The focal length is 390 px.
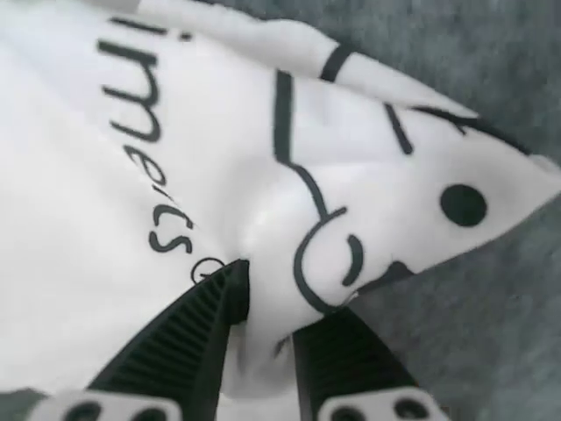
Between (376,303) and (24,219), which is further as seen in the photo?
(376,303)

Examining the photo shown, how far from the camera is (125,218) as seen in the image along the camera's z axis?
142mm

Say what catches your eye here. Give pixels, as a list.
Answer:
- white shirt (176, 132)

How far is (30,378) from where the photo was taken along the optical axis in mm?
152

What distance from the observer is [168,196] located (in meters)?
0.140

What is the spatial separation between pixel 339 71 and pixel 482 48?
0.190ft

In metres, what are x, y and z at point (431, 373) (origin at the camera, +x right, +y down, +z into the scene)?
(0.070, 0.080, 0.196)

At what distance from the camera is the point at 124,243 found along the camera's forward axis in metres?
0.144

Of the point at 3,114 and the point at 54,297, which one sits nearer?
the point at 3,114

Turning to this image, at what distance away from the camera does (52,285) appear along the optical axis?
14.6 cm

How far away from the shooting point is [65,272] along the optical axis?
146mm

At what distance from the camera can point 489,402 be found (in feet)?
0.690

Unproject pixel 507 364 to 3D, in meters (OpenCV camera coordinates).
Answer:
(0.111, 0.078, 0.202)

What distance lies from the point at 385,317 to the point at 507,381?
0.282 feet

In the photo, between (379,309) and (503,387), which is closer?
(379,309)

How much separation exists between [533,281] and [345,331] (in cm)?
13.2

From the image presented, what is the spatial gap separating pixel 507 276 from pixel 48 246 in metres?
0.192

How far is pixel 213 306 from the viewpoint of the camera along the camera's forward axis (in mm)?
108
